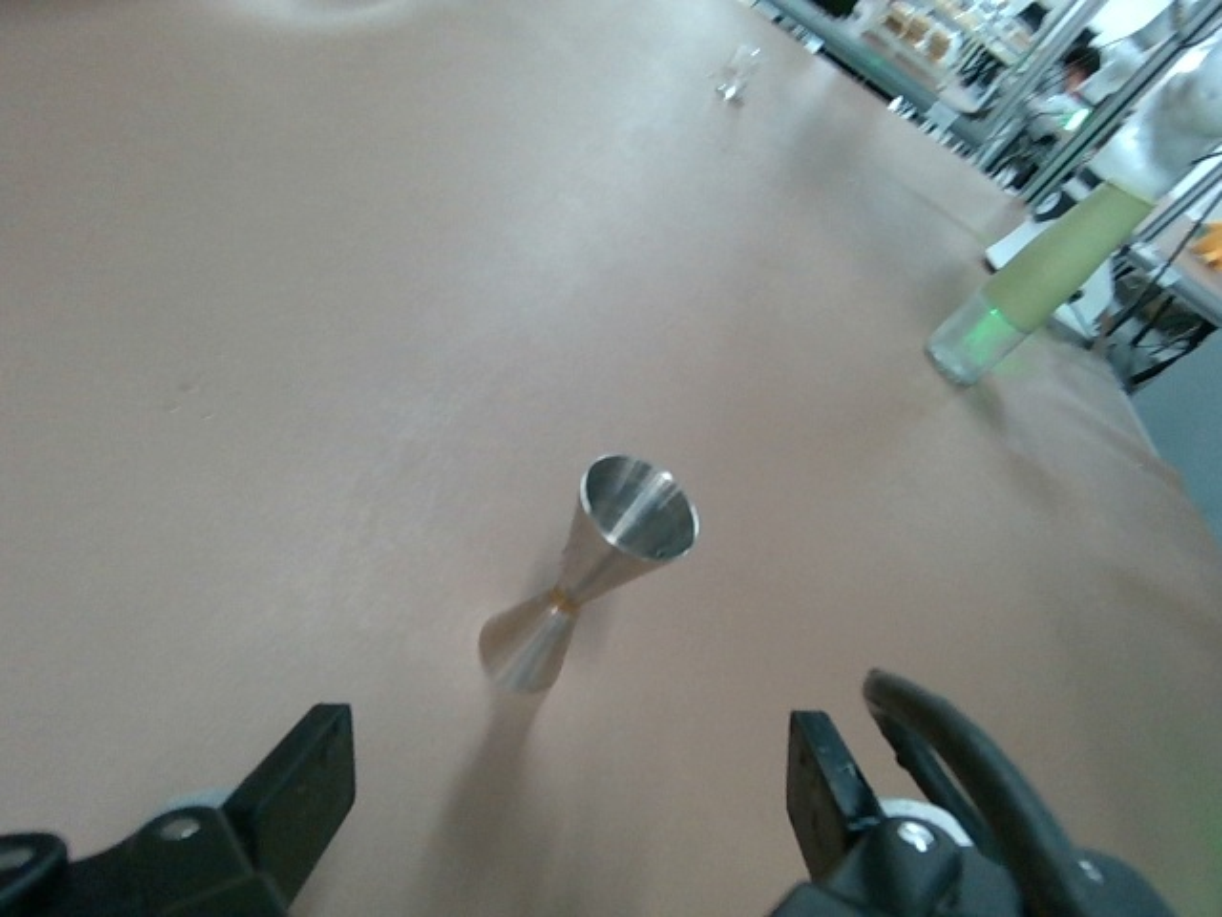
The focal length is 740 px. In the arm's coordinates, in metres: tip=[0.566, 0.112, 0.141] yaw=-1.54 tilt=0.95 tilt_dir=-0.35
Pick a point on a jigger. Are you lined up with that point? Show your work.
Jigger: at (596, 589)
Spot straight below the gripper: (400, 907)
Offset right in the picture ≈ 0.039 m
Offset up in the picture ≈ 0.098 m
Picture right, in the arm's axes = (cos(yaw), sin(yaw)) = (cos(-1.54), sin(-1.54)) = (0.031, -1.000)
Picture up, in the arm's axes = (-sin(yaw), cos(yaw)) = (1.000, 0.031)
Move = offset right × picture right + offset up × picture up = 0.039 × (0.031, -1.000) + 0.098 × (1.000, 0.031) = (0.099, -0.036) m
Goal = tip + move = (0.566, 0.112) + (0.099, -0.036) = (0.665, 0.076) m
Length of the move = √(0.099² + (-0.036)²) = 0.105 m
Lined up (within 0.02 m)? 0.105 ≥ 0.02, so no
